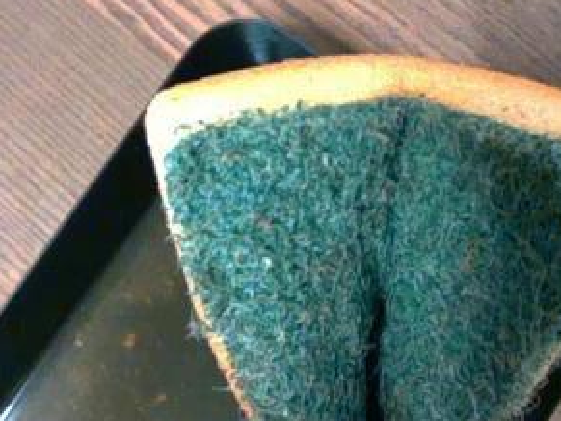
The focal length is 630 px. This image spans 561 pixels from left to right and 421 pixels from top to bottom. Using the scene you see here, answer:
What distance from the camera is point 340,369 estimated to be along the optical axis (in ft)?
0.220

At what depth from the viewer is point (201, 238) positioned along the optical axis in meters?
0.065

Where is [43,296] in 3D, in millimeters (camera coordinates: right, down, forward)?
(-92, 34, 259)

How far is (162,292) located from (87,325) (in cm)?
3.5

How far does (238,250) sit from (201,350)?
21.3cm

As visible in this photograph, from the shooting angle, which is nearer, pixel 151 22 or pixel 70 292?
pixel 70 292

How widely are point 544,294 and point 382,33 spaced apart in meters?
0.245

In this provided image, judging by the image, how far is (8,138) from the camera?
0.996ft

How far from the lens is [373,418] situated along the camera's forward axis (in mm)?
68

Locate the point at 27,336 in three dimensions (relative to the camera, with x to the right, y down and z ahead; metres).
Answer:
(-0.100, 0.051, 0.264)

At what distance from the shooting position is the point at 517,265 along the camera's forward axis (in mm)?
60

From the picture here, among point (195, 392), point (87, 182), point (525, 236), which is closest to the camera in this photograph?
point (525, 236)

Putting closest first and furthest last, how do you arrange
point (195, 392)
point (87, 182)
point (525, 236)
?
point (525, 236)
point (195, 392)
point (87, 182)

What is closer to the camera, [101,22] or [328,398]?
[328,398]

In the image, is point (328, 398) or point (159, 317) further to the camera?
point (159, 317)

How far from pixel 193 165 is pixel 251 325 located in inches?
0.69

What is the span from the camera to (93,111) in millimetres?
300

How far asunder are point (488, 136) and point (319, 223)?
19 millimetres

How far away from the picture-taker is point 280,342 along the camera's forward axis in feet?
0.217

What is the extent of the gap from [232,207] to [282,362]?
17mm

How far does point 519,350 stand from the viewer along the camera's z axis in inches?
2.41

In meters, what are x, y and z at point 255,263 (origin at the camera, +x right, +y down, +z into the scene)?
(-0.002, 0.005, 0.065)

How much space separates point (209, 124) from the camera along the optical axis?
6.3cm
